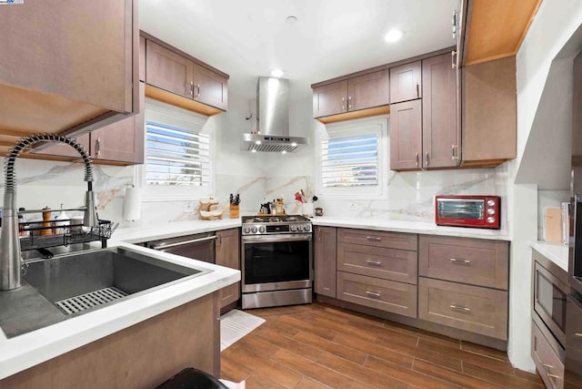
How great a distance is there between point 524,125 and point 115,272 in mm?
2626

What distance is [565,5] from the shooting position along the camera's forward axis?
117 cm

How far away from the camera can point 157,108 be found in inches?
109

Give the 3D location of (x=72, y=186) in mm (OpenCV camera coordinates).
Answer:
(-1767, -66, 2133)

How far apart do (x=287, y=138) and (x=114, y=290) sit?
2297 millimetres

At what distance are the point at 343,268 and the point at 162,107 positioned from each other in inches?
101

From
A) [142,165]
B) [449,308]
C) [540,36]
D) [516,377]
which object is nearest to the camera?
[540,36]

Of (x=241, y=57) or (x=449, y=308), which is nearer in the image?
(x=449, y=308)

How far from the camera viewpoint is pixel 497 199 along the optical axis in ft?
7.38

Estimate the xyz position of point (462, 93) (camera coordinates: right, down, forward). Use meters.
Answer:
(1.35, -0.80, 2.08)

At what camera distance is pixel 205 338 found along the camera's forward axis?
93cm

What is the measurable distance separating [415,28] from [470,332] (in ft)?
8.42

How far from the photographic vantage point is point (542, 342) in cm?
163

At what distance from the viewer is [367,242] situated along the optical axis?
8.66 ft

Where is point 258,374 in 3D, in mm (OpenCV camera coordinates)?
(-224, 1248, 1830)

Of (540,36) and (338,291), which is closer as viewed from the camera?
(540,36)

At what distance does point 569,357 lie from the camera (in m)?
1.23

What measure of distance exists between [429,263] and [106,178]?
2.98 metres

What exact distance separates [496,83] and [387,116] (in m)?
1.21

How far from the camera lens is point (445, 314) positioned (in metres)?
2.25

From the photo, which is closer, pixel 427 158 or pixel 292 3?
pixel 292 3

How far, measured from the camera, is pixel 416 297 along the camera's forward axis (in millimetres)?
2389

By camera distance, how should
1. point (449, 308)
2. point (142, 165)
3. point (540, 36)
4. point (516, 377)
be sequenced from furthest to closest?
point (142, 165)
point (449, 308)
point (516, 377)
point (540, 36)
